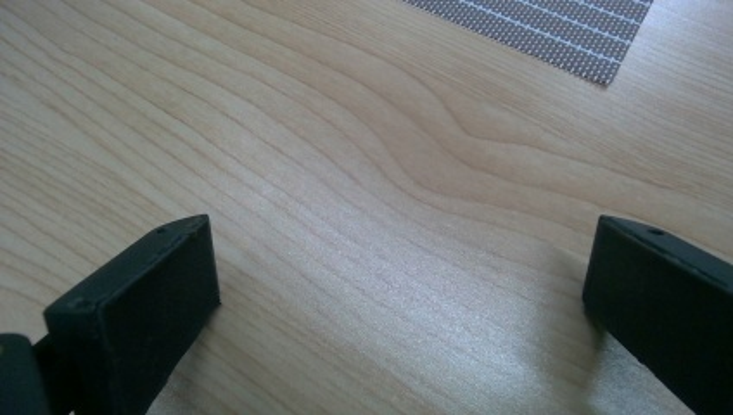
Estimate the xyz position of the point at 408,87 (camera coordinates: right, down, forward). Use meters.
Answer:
(0.015, -0.041, 0.127)

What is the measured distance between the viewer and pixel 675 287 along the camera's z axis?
0.063 m

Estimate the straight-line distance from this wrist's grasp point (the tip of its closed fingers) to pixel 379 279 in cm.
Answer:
1.9

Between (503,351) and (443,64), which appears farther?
(443,64)

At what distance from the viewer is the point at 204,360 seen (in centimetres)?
9.0

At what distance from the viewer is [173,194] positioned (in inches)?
4.31

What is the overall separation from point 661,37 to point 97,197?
0.654 ft

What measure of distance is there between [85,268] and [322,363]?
68 mm

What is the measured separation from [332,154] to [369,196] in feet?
0.060

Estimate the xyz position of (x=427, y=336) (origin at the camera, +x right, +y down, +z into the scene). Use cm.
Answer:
(1.5, 3.2, 9.2)

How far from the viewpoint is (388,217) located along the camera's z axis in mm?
106

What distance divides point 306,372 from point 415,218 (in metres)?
0.049

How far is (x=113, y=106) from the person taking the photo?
0.125 m

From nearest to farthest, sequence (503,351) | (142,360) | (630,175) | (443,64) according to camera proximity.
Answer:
(142,360) → (503,351) → (630,175) → (443,64)

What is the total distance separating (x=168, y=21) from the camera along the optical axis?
0.143 m

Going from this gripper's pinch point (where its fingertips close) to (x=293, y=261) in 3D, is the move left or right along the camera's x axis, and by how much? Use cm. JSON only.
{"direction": "left", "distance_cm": 2.8}

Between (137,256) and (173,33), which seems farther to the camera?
(173,33)

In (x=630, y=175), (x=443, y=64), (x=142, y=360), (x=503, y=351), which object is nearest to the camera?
(x=142, y=360)

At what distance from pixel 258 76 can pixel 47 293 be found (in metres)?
0.088

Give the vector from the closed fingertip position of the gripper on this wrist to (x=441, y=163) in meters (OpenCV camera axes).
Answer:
(0.014, -0.020, 0.002)

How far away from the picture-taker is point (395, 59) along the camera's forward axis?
0.438ft

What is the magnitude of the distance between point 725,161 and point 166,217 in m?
0.167

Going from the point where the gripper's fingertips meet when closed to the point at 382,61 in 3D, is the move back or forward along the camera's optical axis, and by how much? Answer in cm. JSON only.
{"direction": "forward", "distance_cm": 2.1}

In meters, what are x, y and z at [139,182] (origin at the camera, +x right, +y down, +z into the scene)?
(-0.067, -0.007, 0.111)

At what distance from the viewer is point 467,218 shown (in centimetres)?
10.6

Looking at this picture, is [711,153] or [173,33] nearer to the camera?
[711,153]

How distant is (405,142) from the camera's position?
0.117 metres
